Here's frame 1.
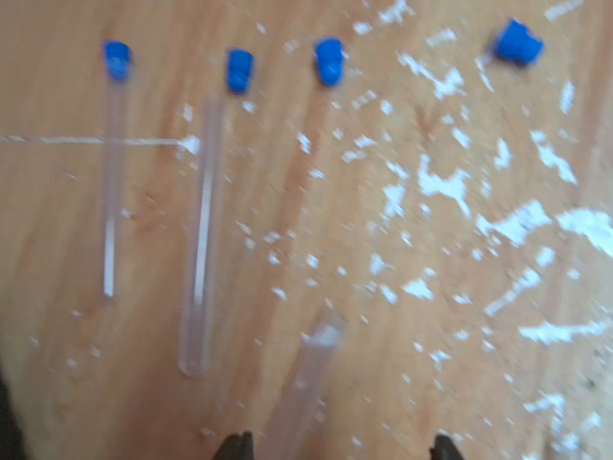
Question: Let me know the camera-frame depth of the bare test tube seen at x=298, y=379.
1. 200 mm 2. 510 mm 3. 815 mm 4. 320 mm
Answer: 1. 200 mm

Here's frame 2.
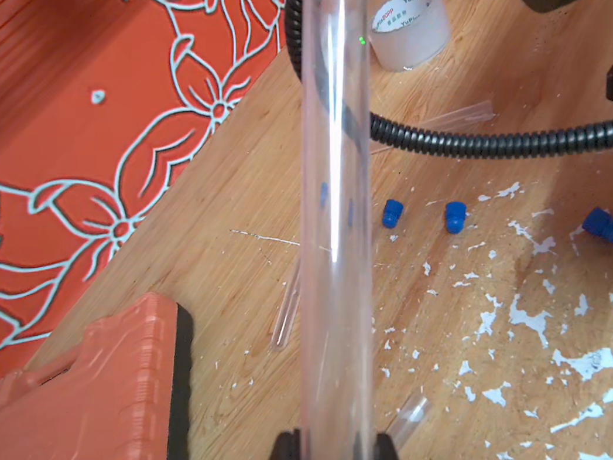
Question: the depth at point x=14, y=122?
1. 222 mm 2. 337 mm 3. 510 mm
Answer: 3. 510 mm

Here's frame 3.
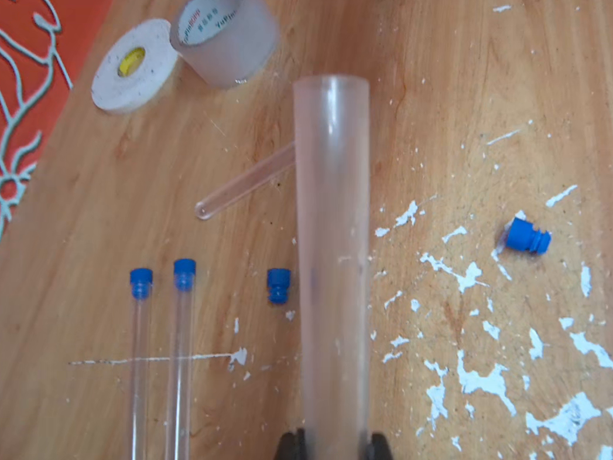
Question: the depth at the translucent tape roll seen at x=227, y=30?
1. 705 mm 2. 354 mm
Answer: 2. 354 mm

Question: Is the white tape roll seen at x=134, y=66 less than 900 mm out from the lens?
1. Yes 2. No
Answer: 1. Yes

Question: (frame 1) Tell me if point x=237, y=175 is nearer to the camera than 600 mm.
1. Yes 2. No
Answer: 1. Yes

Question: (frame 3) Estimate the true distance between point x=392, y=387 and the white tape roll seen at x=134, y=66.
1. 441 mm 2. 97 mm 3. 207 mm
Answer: 1. 441 mm

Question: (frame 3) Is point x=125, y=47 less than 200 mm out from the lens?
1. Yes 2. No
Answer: 2. No

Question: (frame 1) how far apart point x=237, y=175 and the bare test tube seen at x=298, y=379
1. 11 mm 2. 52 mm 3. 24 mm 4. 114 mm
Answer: 4. 114 mm

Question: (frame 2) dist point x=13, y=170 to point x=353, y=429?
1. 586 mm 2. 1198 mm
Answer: 1. 586 mm

